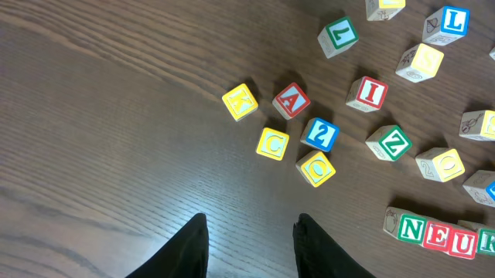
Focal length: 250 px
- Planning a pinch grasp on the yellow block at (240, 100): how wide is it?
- 3.0 centimeters
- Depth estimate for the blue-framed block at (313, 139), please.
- 27.5 centimeters
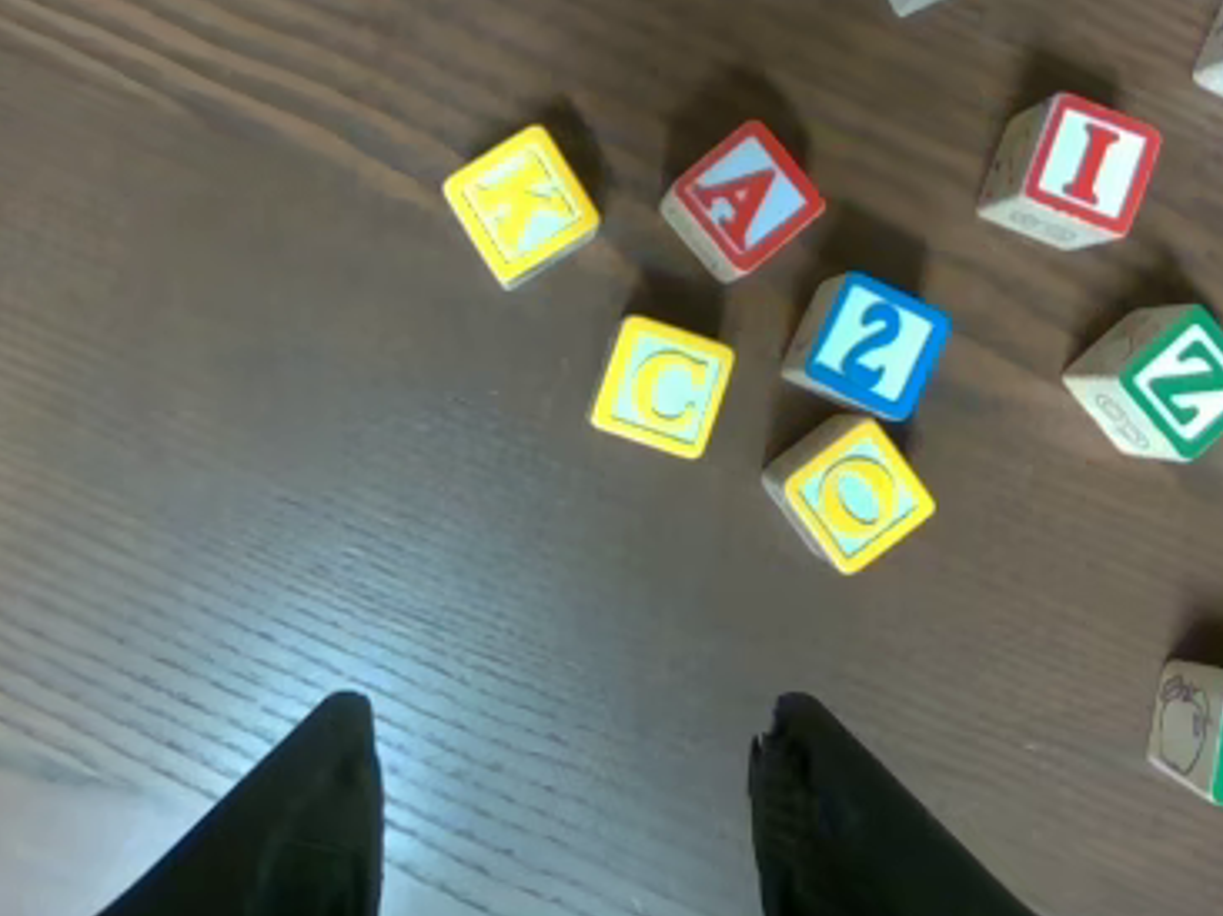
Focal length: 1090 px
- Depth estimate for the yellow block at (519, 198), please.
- 27.3 centimeters
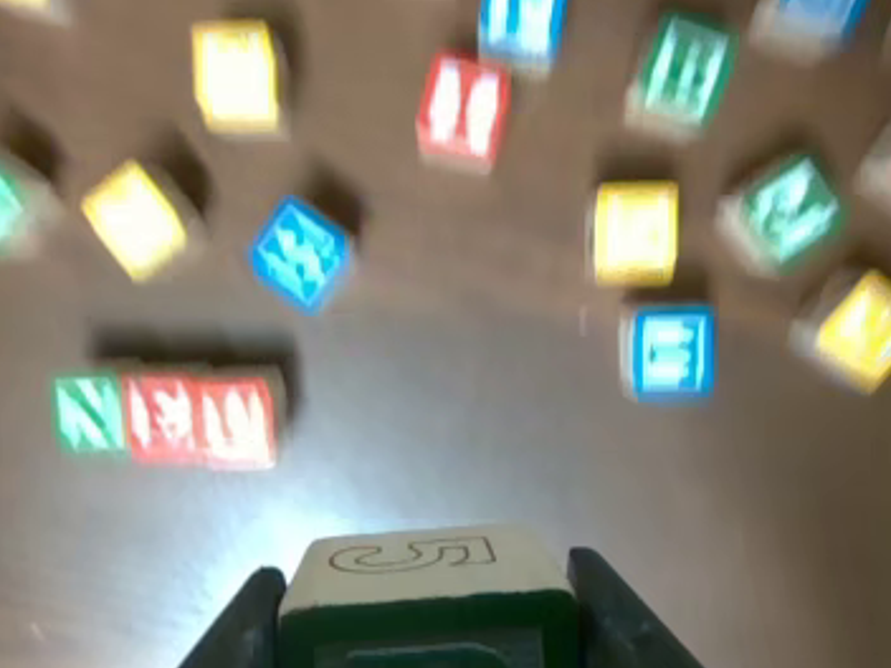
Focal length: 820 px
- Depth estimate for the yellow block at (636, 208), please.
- 31.4 centimeters
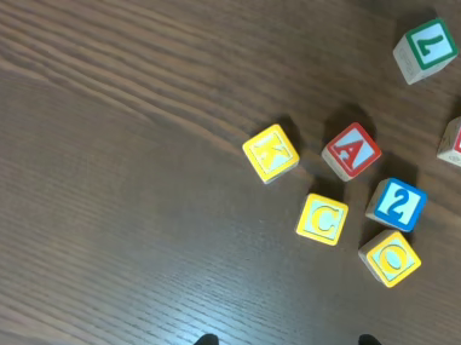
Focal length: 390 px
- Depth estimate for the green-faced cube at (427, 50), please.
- 27.4 centimeters
